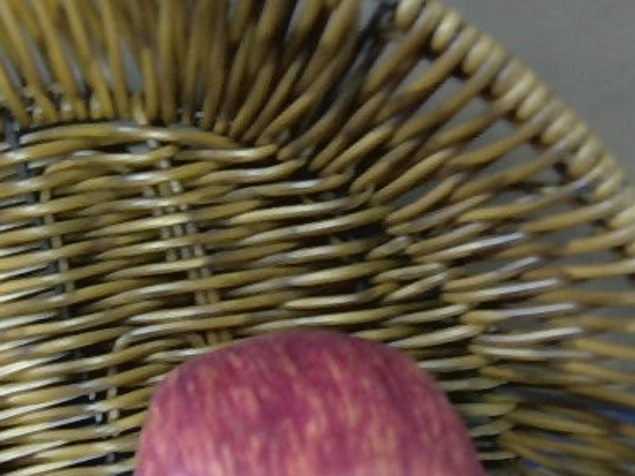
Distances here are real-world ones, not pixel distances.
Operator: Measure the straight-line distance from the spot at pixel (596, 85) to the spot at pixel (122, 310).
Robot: Approximately 121 millimetres.
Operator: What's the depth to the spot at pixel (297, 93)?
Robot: Approximately 158 millimetres.
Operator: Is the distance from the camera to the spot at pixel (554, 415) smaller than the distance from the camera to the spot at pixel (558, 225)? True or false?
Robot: False.
